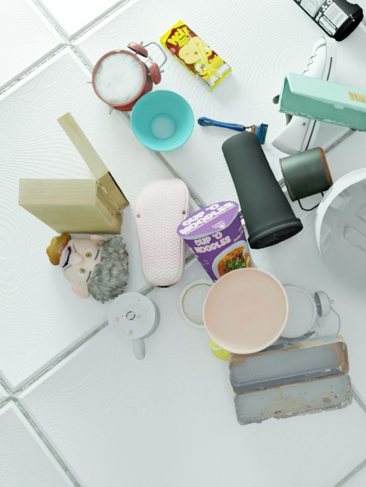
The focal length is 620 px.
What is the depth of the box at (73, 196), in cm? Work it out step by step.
Endpoints: (28, 178), (117, 234)
Real size: about 18.5 cm
Size in pixels = sqrt((117 - 28)^2 + (234 - 178)^2) = 105 px
Distance = focal length * real size / size in pixels = 620 * 18.5 / 105 = 109.2 cm
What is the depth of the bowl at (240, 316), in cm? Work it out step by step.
Endpoints: (244, 268), (244, 354)
Real size: about 15.2 cm
Size in pixels = 354 - 268 = 86 px
Distance = focal length * real size / size in pixels = 620 * 15.2 / 86 = 109.6 cm
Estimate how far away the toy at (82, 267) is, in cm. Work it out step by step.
Endpoints: (46, 254), (128, 254)
Real size: about 15.2 cm
Size in pixels = 128 - 46 = 82 px
Distance = focal length * real size / size in pixels = 620 * 15.2 / 82 = 114.9 cm
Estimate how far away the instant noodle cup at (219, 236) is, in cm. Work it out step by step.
Endpoints: (203, 207), (229, 272)
Real size: about 12.7 cm
Size in pixels = sqrt((229 - 203)^2 + (272 - 207)^2) = 70 px
Distance = focal length * real size / size in pixels = 620 * 12.7 / 70 = 112.5 cm
